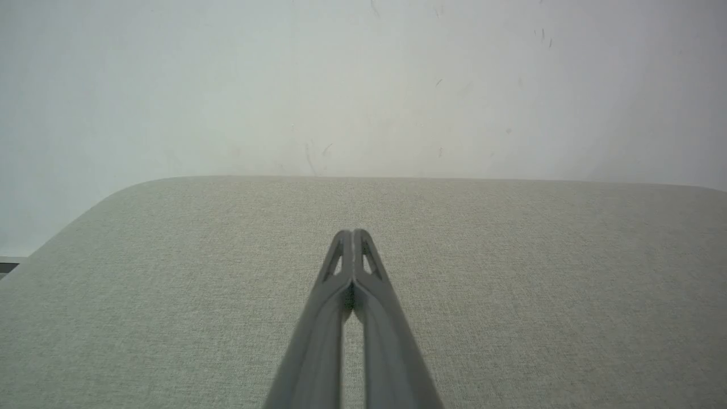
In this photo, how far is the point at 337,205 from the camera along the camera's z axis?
1.134 ft

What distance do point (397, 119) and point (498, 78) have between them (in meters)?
0.188

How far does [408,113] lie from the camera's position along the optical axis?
52.4 centimetres

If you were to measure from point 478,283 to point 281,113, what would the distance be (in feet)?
1.456

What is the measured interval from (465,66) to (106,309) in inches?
22.08

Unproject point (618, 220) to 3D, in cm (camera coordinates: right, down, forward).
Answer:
(31.0, 2.9, 32.9)

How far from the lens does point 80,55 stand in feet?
1.514

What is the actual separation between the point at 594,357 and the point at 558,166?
508mm

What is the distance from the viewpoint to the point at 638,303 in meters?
0.218

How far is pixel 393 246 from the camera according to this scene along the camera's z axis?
0.897 feet

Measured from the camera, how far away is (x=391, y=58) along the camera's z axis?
0.473 meters

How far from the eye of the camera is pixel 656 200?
38.8cm

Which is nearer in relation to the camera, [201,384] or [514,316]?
[201,384]

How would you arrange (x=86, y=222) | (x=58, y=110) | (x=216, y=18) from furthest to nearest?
(x=58, y=110) > (x=216, y=18) > (x=86, y=222)

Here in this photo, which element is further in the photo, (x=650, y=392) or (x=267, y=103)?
(x=267, y=103)

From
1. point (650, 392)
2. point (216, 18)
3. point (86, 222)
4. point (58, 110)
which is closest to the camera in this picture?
point (650, 392)

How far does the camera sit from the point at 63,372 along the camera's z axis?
17.3cm

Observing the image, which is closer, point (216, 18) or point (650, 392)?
point (650, 392)

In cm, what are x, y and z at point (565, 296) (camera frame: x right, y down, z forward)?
(16.5, 8.2, 22.3)

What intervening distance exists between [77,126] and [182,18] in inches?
12.79

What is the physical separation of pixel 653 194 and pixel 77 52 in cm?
97.0

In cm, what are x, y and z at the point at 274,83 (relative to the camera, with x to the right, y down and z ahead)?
(-15.6, -20.0, 49.3)

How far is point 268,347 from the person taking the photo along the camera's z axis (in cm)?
18.9
